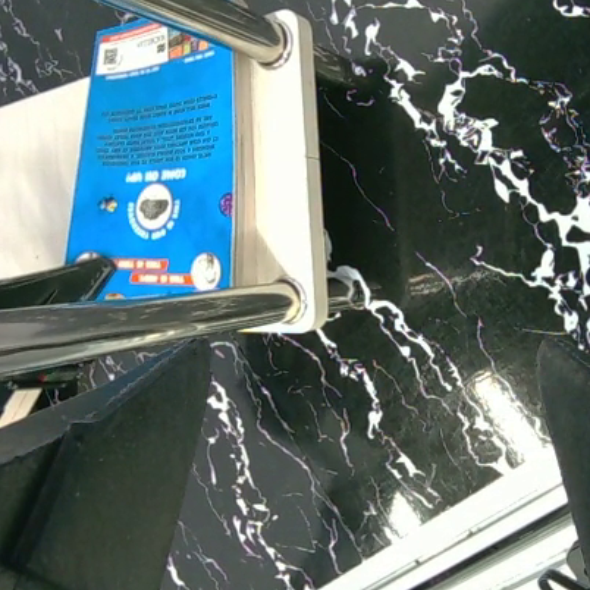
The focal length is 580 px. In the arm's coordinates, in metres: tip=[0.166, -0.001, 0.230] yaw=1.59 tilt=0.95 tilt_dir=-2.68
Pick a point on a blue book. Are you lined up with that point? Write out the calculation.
Blue book: at (156, 178)
Going straight down, the gripper lands at: (568, 293)
Error right in the picture ≈ -0.235 m
Error up in the picture ≈ 0.074 m
Picture right, in the arm's axes = (cos(yaw), sin(yaw)) = (cos(1.59), sin(1.59)) = (-0.019, 1.000)
Picture up, in the arm's axes = (-sin(yaw), cos(yaw)) = (-1.000, -0.019)
Move = error right · picture right + error up · picture up = -0.235 · (-0.019, 1.000) + 0.074 · (-1.000, -0.019) = (-0.070, -0.236) m
Target = tip + move = (0.166, -0.001) + (-0.070, -0.236) = (0.096, -0.237) m
Distance to move = √((-0.070)² + (-0.236)²) = 0.246 m
Lined up (within 0.02 m)? 0.246 ≥ 0.02, so no
